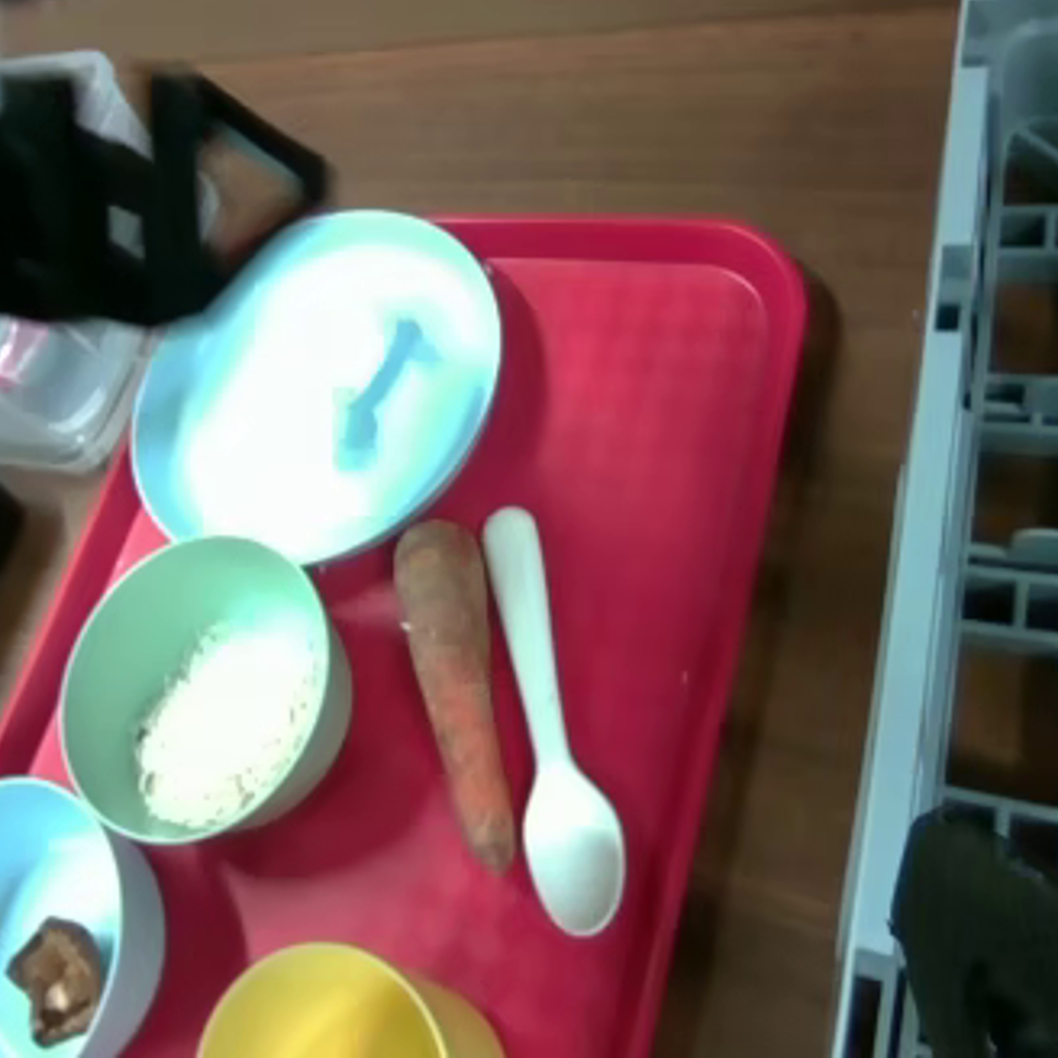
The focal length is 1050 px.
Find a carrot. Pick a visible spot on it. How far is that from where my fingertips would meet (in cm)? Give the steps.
Where the fingertips would meet: at (396, 860), depth ~ 9.5 cm
Carrot: at (443, 575), depth ~ 38.7 cm
Ahead = object depth - fingertip depth = 38.7 - 9.5 = 29.2 cm
Right of the fingertips ~ 1.7 cm
Down from the fingertips ~ 0.2 cm
Straight-line distance = sqrt(ahead**2 + right**2 + down**2) = sqrt(29.2**2 + 1.7**2 + 0.2**2) = 29.3 cm
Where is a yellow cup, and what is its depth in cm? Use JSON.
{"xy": [320, 1004], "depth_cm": 30.8}
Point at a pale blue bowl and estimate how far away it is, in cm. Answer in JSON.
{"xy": [11, 862], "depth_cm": 42.3}
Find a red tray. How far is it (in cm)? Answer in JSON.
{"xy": [627, 449], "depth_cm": 41.4}
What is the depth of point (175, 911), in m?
0.41
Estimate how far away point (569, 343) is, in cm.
44.7
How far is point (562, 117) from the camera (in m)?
0.51
